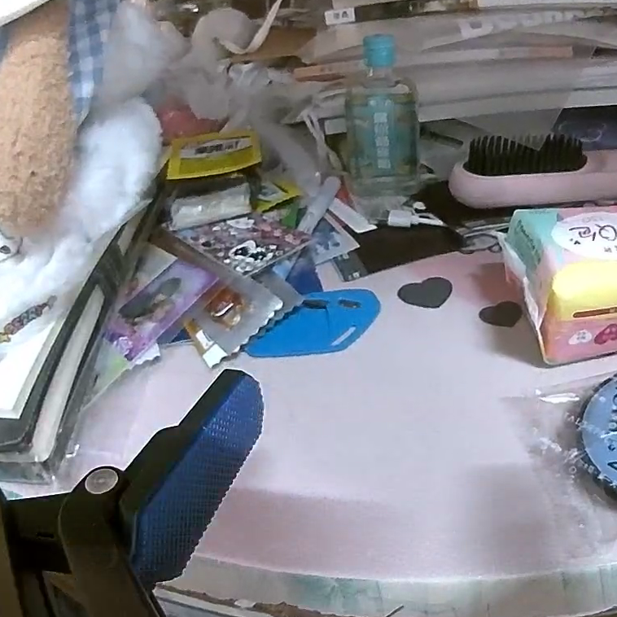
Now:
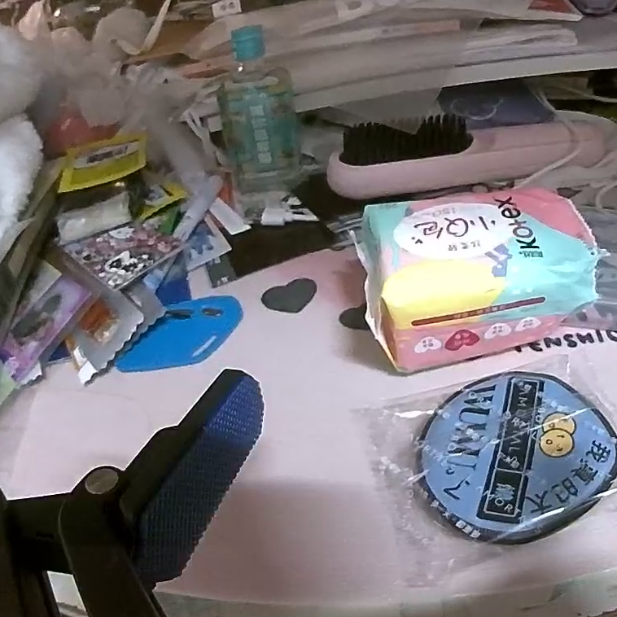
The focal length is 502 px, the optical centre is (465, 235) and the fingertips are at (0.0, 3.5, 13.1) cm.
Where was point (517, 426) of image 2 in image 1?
out of view
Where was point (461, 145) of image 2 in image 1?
[577, 164]
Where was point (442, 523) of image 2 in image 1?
[603, 496]
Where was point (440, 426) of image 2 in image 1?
[598, 408]
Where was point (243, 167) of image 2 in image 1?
[361, 171]
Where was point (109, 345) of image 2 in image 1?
[241, 330]
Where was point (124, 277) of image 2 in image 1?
[253, 264]
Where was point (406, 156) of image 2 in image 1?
[529, 170]
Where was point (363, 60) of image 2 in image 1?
[483, 78]
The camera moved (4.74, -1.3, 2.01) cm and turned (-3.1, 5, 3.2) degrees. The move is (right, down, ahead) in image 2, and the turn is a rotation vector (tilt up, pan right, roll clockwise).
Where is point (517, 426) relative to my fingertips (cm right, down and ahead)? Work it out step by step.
In image 1: out of view, so can't triangulate
Depth ≈ 16.6 cm
Right of the camera ≈ 1.8 cm
Down from the camera ≈ 6.6 cm
Offset = (right, down, depth) − fingertips = (1.8, 6.6, 16.6) − (0.0, 3.5, 13.1) = (1.8, 3.1, 3.5) cm
Would the fingertips close on that exact spot? no
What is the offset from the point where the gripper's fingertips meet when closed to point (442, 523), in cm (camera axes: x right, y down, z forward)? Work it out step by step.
In image 1: (603, 496)
Lens distortion: too large to triangulate
Depth ≈ 15.3 cm
Right of the camera ≈ -0.8 cm
Down from the camera ≈ 10.0 cm
Offset = (right, down, depth) − fingertips = (-0.8, 10.0, 15.3) − (0.0, 3.5, 13.1) = (-0.8, 6.5, 2.2) cm
Would the fingertips close on that exact spot? no
